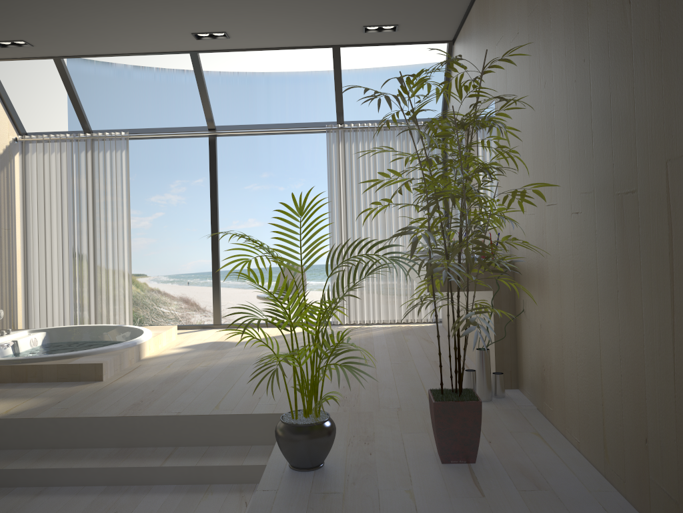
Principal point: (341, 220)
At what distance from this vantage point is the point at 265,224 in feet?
54.2

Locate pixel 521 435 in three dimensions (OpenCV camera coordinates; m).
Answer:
(0.85, 1.01, 2.78)

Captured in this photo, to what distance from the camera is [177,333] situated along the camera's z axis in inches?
237

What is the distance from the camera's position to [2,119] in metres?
6.04

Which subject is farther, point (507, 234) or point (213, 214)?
point (213, 214)

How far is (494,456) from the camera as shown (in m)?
2.54

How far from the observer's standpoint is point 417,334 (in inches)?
218

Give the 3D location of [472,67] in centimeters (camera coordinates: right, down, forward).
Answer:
(104, -122, 471)

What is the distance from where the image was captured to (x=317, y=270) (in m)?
16.5

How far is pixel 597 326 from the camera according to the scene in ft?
7.64

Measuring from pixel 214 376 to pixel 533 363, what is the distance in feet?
7.09

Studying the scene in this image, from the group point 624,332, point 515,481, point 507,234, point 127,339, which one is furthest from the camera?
point 127,339

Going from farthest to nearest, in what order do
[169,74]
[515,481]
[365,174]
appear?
[169,74] > [365,174] > [515,481]

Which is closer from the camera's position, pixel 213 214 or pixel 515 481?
pixel 515 481

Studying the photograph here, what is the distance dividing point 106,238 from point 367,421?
419 centimetres

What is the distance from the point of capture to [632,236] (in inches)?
79.0

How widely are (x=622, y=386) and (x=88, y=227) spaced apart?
551 cm

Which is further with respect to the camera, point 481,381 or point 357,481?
point 481,381

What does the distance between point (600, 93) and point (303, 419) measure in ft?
5.74

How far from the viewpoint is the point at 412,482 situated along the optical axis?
7.55ft

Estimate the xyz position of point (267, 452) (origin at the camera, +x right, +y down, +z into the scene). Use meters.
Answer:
(-0.39, 1.23, 3.13)

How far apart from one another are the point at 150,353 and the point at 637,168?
4207mm

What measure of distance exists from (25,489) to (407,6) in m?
4.08
